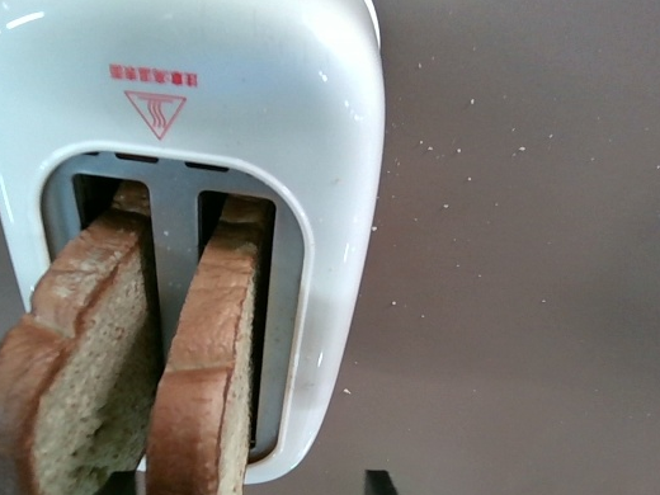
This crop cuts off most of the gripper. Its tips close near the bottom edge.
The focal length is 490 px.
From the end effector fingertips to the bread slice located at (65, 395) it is 6.7 cm.
